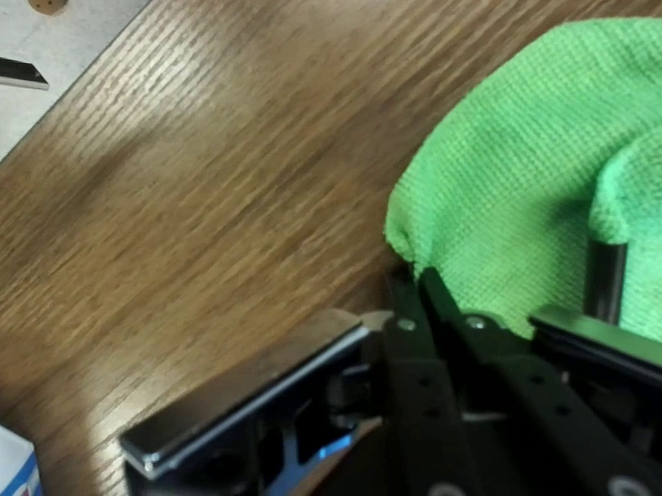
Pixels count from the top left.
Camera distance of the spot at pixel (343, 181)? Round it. 17 cm.
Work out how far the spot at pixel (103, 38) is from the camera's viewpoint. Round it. 90 cm.
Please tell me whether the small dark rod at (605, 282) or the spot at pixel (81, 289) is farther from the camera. The spot at pixel (81, 289).
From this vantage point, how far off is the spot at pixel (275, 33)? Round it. 16 cm.
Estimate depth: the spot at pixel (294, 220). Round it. 18 cm.
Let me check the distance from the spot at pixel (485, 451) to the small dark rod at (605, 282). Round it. 10 cm.
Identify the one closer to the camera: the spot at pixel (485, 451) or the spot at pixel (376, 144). The spot at pixel (485, 451).
